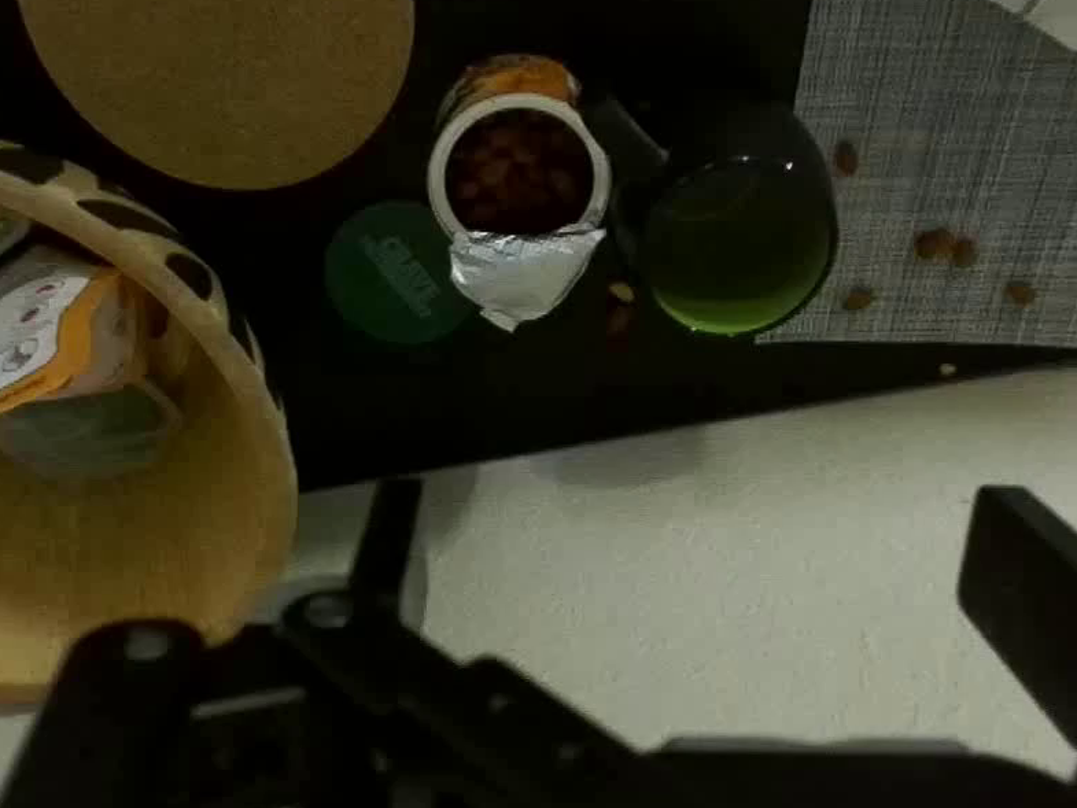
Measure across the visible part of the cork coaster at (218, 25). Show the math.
Real size ≈ 17.8 cm
Edges: (37, 51), (409, 51)
Size in the image = 409 - 37 = 372 px
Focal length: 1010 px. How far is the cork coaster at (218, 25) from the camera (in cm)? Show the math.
Distance = focal length * real size / size in the image = 1010 * 17.8 / 372 = 48.3 cm
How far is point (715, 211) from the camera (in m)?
0.424
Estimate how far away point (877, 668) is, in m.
0.514
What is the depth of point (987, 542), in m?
0.155
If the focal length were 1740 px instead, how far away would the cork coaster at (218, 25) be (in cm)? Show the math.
Distance = focal length * real size / size in the image = 1740 * 17.8 / 372 = 83.3 cm
